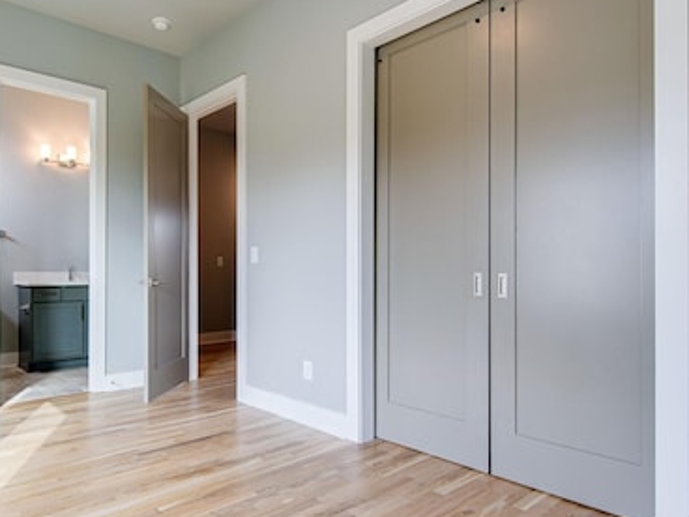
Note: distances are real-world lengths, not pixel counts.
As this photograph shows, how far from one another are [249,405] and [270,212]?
54.7 inches

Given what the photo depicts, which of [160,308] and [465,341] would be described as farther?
[160,308]

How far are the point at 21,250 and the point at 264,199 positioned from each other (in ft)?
9.88

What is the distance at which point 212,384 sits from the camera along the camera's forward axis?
4029 mm

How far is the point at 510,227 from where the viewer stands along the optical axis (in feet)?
8.06

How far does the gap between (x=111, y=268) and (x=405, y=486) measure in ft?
9.02

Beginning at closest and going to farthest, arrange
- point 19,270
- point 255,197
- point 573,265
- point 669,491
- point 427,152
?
point 669,491
point 573,265
point 427,152
point 255,197
point 19,270

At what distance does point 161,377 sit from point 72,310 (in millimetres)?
1554

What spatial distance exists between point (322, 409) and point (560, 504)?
130cm

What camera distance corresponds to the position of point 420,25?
2773 mm

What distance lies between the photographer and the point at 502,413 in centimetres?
246

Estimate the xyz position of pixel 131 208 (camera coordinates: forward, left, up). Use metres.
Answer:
(3.90, 1.78, 0.41)

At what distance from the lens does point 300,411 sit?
316cm

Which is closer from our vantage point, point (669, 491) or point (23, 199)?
point (669, 491)

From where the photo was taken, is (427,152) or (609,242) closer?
(609,242)

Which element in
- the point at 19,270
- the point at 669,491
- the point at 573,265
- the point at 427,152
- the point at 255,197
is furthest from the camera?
the point at 19,270

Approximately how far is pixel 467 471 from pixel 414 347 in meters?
0.64

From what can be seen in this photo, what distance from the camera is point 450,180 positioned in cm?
267

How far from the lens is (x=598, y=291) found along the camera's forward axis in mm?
2230

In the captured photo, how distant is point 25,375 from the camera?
4.02m

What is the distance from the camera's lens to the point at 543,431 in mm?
2341

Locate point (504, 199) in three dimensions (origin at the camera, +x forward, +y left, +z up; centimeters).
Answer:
(248, -70, 26)

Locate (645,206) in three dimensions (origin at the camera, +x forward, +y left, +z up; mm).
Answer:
(2117, -1081, 182)
